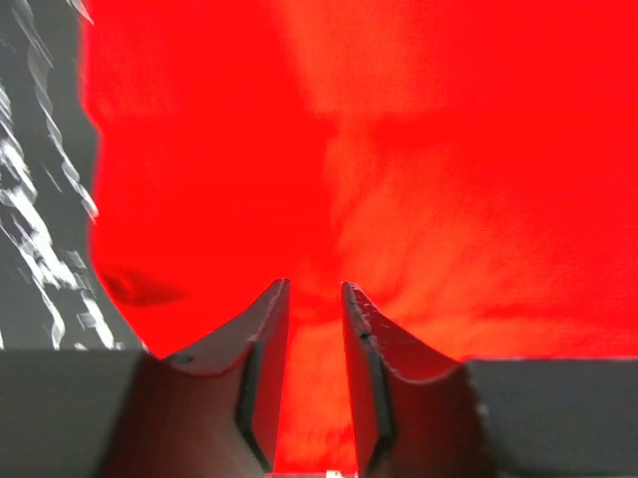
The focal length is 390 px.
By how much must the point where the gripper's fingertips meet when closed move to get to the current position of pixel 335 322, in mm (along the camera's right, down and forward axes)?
(11, 30, 93)

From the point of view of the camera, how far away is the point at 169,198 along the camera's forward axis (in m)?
0.23

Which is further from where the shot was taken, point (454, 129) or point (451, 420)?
point (454, 129)

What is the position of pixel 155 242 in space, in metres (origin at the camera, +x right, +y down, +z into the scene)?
(-0.101, 0.000, 0.238)

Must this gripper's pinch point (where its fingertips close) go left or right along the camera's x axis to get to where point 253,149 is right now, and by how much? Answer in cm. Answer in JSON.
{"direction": "left", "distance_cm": 3.7}

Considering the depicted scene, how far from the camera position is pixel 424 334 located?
243mm

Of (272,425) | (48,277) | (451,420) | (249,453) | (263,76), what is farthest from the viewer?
(48,277)

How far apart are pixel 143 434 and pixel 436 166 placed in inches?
8.63

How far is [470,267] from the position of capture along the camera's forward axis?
9.35 inches

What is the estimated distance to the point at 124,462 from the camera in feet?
0.11

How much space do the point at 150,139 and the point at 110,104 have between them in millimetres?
31

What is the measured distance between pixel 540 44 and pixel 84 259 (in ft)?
0.98

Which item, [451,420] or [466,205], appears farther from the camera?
[466,205]

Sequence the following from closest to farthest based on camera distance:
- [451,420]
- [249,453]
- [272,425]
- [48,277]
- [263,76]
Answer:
1. [451,420]
2. [249,453]
3. [272,425]
4. [263,76]
5. [48,277]

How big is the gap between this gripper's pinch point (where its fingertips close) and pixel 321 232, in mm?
89

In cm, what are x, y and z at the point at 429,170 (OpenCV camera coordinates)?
(6.4, -4.2, 22.9)

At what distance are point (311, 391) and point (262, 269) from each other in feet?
0.28

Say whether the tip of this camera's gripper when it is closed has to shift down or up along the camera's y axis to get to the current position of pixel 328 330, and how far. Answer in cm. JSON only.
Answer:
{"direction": "down", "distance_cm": 3.5}

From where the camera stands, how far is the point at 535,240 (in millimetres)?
235

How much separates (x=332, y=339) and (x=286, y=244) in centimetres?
6.6

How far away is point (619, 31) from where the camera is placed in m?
0.21

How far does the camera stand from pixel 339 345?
0.24 metres

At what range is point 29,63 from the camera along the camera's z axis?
0.23 metres

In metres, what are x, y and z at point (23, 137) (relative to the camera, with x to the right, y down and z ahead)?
(-0.181, -0.064, 0.234)

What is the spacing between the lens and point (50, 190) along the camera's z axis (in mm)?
237
